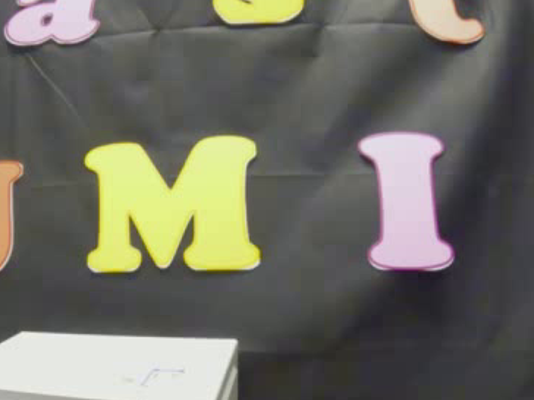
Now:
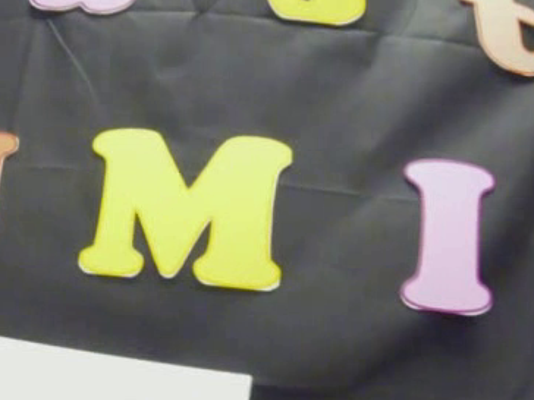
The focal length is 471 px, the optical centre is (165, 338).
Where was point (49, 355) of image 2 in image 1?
[74, 342]
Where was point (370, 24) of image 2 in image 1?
[310, 16]
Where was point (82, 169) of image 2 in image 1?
[79, 183]
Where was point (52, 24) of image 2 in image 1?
[30, 57]
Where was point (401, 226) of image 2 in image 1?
[361, 198]
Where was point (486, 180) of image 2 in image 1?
[435, 146]
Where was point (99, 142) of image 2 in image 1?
[89, 159]
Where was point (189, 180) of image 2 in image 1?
[170, 182]
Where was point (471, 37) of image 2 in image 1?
[406, 15]
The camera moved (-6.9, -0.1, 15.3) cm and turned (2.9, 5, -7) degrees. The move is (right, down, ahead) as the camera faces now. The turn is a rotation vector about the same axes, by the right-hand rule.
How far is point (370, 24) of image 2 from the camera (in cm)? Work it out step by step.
Match in image 1: (310, 16)
Lens distortion: too large to triangulate
Depth by eye ≈ 65.4 cm
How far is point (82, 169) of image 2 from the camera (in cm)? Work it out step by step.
Match in image 1: (79, 183)
Lens distortion: too large to triangulate
Depth by eye ≈ 80.7 cm
